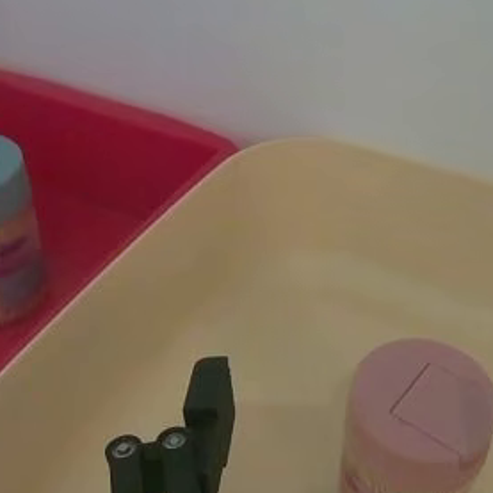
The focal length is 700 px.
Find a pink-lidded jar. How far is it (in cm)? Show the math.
Location: (422, 417)
Edges: (346, 424), (491, 439)
Size in pixels = √((491 − 346)² + (439 − 424)²) = 146 px
True size ≈ 4.5 cm
Depth = focal length × true size ÷ size in pixels = 700 × 4.5 ÷ 146 = 21.6 cm
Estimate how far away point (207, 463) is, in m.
0.146
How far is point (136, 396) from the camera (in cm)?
29.5
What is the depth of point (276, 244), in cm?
37.1
